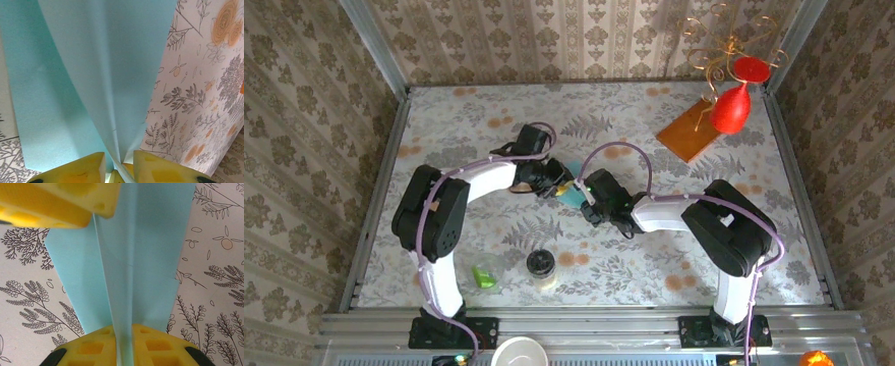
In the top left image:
Taking depth into account, the paper at <84, 70> and pixel <163, 146> are 15.8 cm apart.
The distance from the camera to pixel <126, 126> is 14.1 cm.
Comparing the paper at <84, 70> and pixel <163, 146>, the smaller distance from the camera belongs to the paper at <84, 70>.
